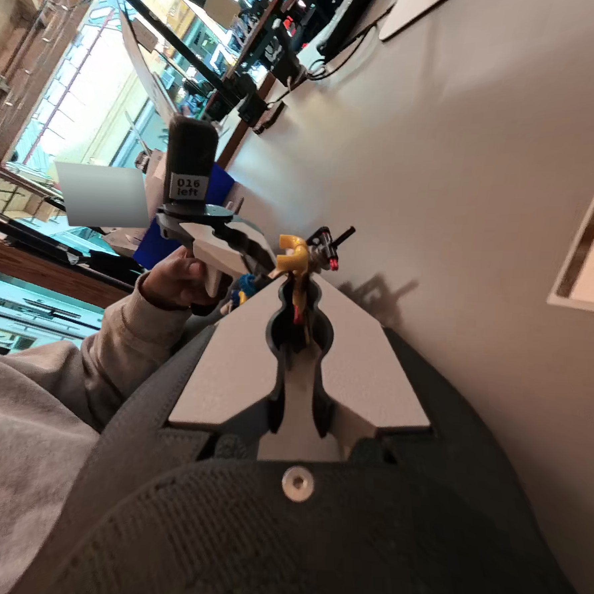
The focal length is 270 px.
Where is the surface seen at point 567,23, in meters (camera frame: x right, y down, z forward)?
(0.154, -0.155, 0.152)

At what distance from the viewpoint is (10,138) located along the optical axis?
14.838 ft

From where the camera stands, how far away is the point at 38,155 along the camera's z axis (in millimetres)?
4974

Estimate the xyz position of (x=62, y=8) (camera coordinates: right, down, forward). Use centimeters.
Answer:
(-374.7, -460.6, 437.7)

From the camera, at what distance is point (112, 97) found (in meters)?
5.049

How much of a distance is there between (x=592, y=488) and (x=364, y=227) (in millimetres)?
176

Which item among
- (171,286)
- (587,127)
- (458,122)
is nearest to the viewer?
(587,127)

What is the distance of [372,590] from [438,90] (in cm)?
29.0

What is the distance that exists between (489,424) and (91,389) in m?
0.434

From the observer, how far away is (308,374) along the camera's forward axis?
7.34 inches

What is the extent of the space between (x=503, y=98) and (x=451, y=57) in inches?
3.72

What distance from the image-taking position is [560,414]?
0.089 metres

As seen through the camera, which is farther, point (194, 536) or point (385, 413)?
point (385, 413)

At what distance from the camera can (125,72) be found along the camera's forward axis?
4.921 m

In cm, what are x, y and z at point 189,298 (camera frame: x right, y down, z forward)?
(-12.2, 0.2, 30.8)

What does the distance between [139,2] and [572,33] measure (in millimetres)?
1826

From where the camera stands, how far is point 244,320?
0.319 ft

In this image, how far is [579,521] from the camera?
0.077 metres

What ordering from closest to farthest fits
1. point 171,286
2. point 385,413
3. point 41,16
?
point 385,413
point 171,286
point 41,16

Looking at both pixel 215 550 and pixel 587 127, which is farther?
pixel 587 127

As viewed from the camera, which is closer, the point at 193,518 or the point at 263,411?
the point at 193,518

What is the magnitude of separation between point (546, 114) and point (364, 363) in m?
0.169

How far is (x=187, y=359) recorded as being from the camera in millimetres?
82
